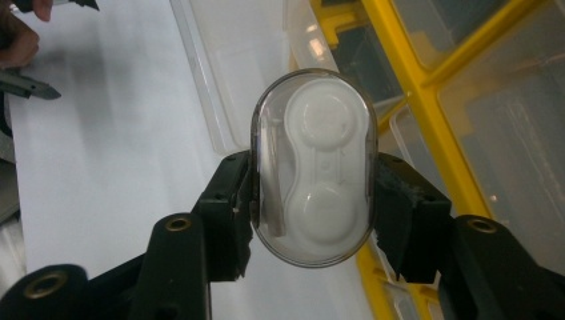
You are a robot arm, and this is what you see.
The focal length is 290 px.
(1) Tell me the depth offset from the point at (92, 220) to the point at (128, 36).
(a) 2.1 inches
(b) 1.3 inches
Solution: (a) 2.1 inches
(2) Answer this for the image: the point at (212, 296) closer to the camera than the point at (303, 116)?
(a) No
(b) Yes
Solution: (a) No
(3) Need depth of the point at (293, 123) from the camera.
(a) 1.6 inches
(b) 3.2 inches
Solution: (b) 3.2 inches
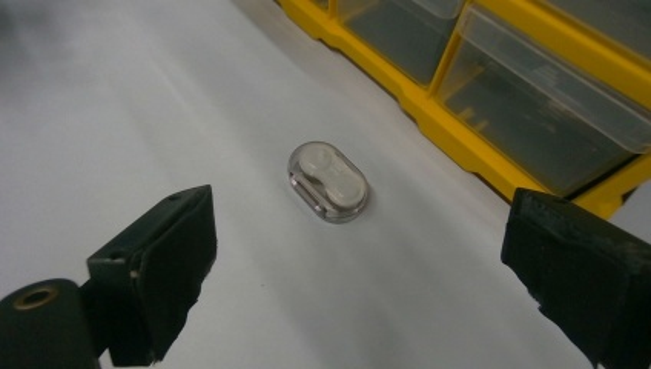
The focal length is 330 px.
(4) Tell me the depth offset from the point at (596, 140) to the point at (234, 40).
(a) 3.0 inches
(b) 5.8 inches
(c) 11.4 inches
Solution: (b) 5.8 inches
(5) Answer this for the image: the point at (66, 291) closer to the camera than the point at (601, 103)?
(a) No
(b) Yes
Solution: (b) Yes
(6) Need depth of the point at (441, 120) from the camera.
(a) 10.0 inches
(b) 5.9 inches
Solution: (a) 10.0 inches
